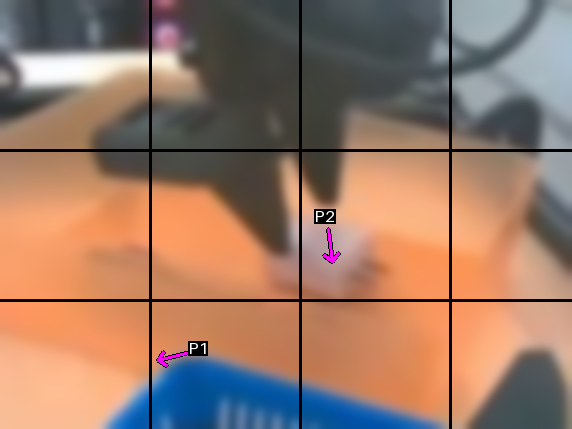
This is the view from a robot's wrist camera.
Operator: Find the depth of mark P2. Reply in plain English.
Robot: Estimated at 462 mm.
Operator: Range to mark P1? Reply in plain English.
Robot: 430 mm from the camera.
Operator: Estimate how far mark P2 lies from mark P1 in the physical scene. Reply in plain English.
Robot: roughly 94 mm
